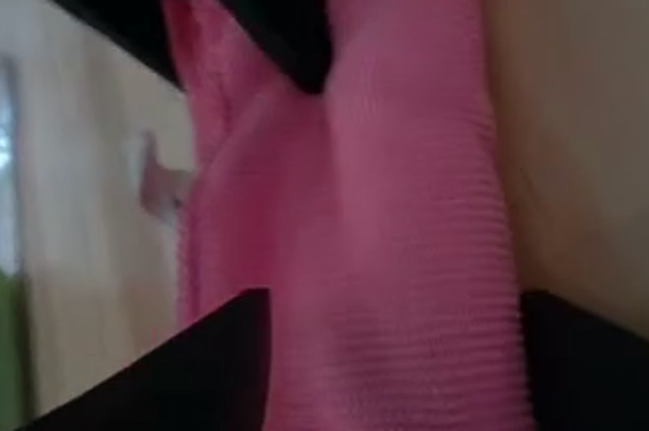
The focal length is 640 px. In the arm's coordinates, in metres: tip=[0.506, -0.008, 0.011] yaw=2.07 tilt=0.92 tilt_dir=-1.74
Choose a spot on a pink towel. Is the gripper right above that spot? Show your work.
Pink towel: pixel (386, 248)
Where the gripper would land: (412, 324)
Error right in the picture: about -0.006 m
Error up in the picture: about 0.014 m
Picture right, in the arm's axes = (cos(yaw), sin(yaw)) = (cos(2.07), sin(2.07)) = (-0.479, 0.878)
Picture up, in the arm's axes = (-sin(yaw), cos(yaw)) = (-0.878, -0.479)
Move = error right * picture right + error up * picture up = -0.006 * (-0.479, 0.878) + 0.014 * (-0.878, -0.479) = (-0.009, -0.012) m
Goal = tip + move = (0.506, -0.008) + (-0.009, -0.012) = (0.497, -0.020) m
Length of the move = sqrt((-0.009)^2 + (-0.012)^2) = 0.015 m
Lined up (within 0.02 m)? 0.015 < 0.02, so yes
